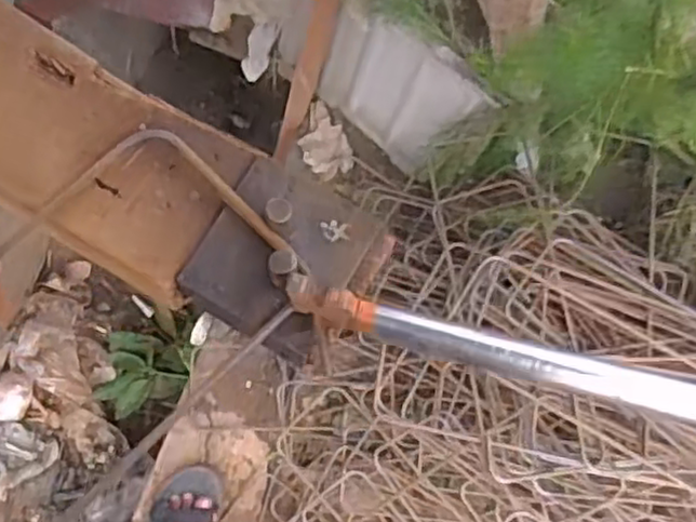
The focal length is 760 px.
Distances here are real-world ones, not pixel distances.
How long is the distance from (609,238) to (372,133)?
474 millimetres

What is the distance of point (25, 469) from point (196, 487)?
69.2 centimetres

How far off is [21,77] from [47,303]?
1.389 meters

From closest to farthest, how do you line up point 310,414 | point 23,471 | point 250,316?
point 250,316 < point 310,414 < point 23,471

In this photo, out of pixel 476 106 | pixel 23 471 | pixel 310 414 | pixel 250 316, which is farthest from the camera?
pixel 23 471

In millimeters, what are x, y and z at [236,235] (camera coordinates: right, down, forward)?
(-68, -16, 453)

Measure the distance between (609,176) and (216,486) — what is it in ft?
2.727

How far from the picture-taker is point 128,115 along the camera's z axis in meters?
0.480

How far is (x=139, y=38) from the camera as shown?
5.946 ft

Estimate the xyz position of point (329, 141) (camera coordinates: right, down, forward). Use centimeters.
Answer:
(-3.8, -22.1, 139.3)

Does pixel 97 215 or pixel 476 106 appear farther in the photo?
pixel 476 106

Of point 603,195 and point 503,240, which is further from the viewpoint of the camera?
point 603,195

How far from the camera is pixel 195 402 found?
1.282m

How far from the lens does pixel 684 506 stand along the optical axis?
3.633 ft

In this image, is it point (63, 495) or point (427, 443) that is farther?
point (63, 495)

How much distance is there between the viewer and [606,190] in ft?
4.290

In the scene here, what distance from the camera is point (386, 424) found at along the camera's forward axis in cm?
119.0

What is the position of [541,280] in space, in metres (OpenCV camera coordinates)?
(0.263, 0.026, 1.065)

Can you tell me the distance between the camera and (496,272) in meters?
1.085

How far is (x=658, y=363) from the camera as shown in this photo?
1.071m

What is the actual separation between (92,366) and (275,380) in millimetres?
682

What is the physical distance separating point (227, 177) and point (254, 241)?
48 mm

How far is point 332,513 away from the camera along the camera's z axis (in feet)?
3.994
